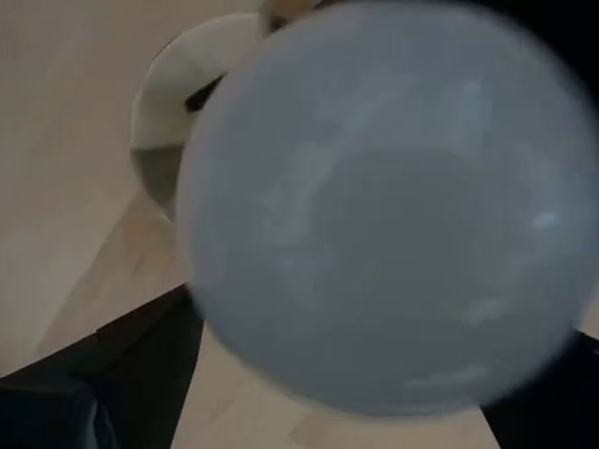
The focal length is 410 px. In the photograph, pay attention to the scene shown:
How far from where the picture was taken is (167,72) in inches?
6.83

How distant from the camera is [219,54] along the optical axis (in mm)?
178

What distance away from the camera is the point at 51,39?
160mm

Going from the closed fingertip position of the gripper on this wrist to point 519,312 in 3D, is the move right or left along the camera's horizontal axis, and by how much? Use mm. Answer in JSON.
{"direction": "right", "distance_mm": 26}

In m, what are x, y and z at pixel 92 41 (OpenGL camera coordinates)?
(-0.086, 0.076, -0.164)

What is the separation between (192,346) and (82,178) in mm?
112

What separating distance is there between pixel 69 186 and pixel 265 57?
143 millimetres

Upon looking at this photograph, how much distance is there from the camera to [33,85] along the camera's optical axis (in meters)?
0.16

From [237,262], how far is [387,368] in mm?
28

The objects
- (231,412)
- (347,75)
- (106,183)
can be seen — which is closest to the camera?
(347,75)

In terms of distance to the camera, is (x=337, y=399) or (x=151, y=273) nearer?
(x=337, y=399)

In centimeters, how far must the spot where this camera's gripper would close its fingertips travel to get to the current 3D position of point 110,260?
11.3

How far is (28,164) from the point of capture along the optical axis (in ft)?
0.54

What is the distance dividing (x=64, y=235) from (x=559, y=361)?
17.8cm

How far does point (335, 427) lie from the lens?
21.8 centimetres

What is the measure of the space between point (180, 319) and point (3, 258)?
4.97 inches

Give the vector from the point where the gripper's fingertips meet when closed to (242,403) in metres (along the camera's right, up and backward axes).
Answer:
(-0.035, -0.071, -0.093)

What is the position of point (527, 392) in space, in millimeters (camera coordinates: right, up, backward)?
(41, -30, -74)

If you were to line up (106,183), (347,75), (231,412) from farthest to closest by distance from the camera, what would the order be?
(231,412)
(106,183)
(347,75)

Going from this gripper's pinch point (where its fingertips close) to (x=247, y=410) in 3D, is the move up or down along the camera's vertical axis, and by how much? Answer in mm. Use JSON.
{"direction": "down", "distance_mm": 76}

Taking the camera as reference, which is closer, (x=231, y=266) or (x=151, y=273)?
(x=231, y=266)

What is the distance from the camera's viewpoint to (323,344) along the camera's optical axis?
0.06m

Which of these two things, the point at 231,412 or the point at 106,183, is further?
the point at 231,412

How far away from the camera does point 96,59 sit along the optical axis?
0.17 m

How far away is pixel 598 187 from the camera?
6.3cm

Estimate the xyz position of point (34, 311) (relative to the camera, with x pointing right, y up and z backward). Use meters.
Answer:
(-0.115, -0.038, -0.170)
